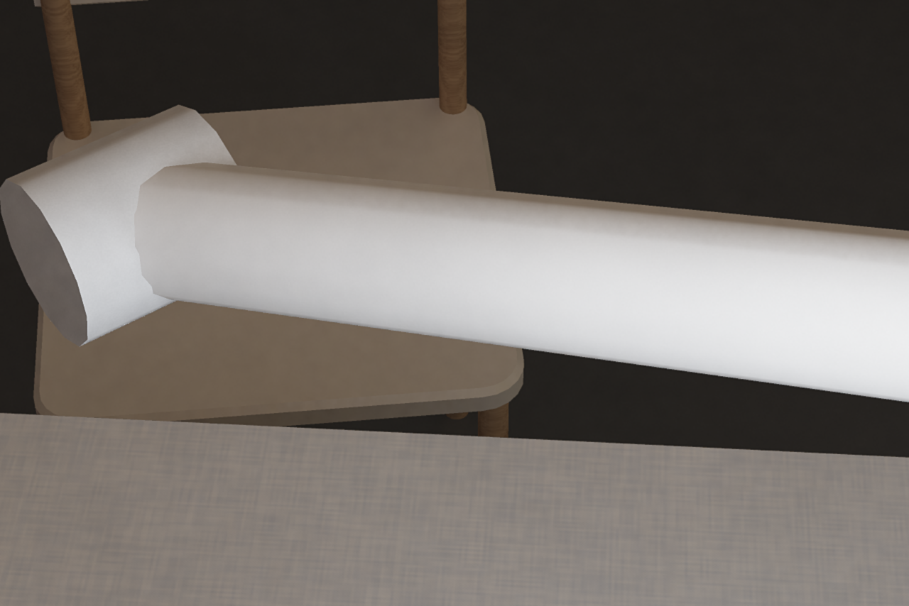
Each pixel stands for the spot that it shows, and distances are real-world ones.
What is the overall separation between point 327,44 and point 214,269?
2.243 meters

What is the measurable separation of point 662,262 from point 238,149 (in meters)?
1.479

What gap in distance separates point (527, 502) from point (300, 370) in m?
0.574

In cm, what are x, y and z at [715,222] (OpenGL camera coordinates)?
(8.7, 2.7, -71.9)

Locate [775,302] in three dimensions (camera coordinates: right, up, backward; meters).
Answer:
(0.103, 0.000, -0.693)

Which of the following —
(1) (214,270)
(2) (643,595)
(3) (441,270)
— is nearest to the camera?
(3) (441,270)

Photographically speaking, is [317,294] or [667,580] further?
[667,580]

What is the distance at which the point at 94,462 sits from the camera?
1433 millimetres

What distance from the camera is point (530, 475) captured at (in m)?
1.421

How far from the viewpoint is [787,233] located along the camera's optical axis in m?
0.705

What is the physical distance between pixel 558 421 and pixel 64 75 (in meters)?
0.736

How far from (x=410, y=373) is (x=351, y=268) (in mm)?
1166

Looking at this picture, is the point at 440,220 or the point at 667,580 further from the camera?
the point at 667,580

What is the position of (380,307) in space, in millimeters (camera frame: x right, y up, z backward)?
(-26, -2, -777)

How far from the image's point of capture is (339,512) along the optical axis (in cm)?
140.1

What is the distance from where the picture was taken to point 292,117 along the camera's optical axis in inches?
86.43

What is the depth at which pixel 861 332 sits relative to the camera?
2.228 feet

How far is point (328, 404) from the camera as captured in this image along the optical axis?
191.8cm

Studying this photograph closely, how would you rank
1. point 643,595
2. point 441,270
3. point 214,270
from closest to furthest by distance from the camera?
point 441,270, point 214,270, point 643,595

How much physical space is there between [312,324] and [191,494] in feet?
1.913

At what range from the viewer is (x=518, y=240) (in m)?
0.744

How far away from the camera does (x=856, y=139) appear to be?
287.0 centimetres
